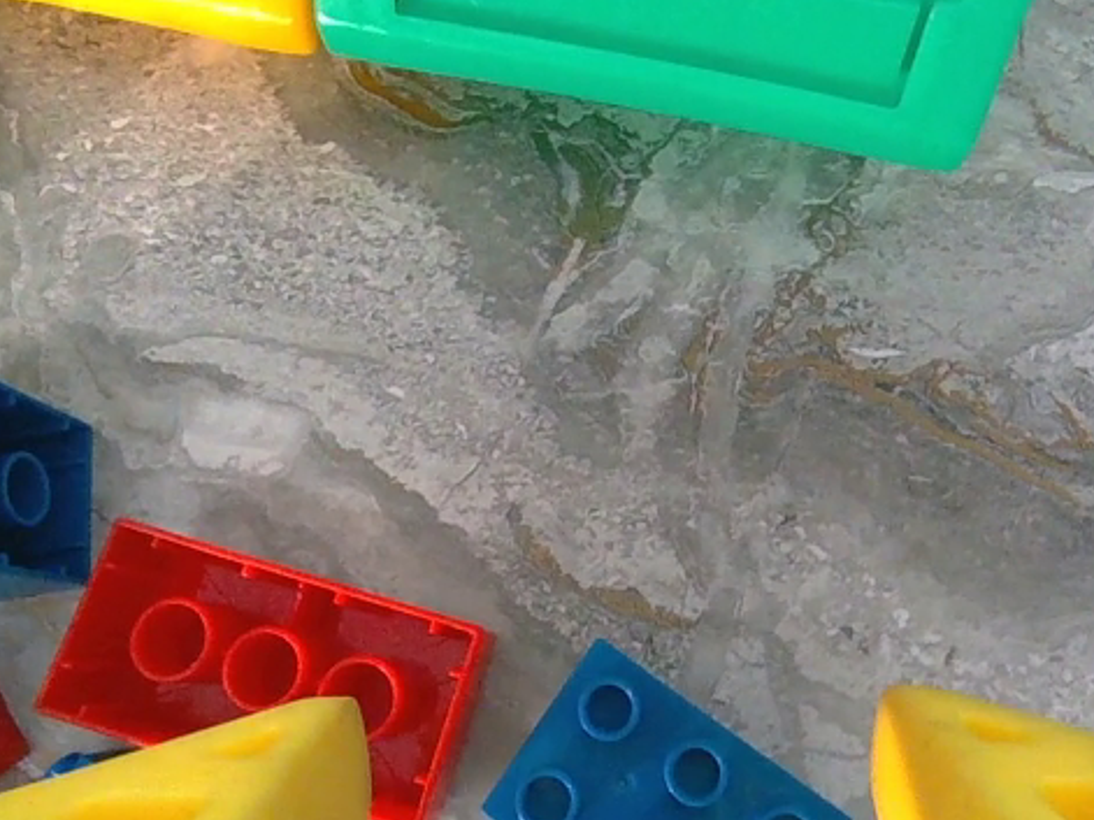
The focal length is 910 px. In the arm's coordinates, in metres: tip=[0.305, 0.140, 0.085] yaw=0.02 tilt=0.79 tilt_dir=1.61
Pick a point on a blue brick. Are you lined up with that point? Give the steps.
Blue brick: at (667, 811)
Going straight down, the gripper lands at: (628, 733)
Gap right in the image ≈ 0.006 m
Gap up in the image ≈ -0.011 m
Image right, in the arm's axes = (cos(yaw), sin(yaw)) = (cos(0.02), sin(0.02)) = (1.000, 0.020)
Image up, in the arm's axes = (-sin(yaw), cos(yaw)) = (-0.020, 1.000)
Move = gap right · image right + gap up · image up = 0.006 · (1.000, 0.020) + (-0.011) · (-0.020, 1.000) = (0.006, -0.011) m
Target = tip + move = (0.305, 0.140) + (0.006, -0.011) = (0.311, 0.129) m
Distance to move = √(0.006² + (-0.011)²) = 0.013 m
Lined up (within 0.02 m)? 0.013 < 0.02, so yes
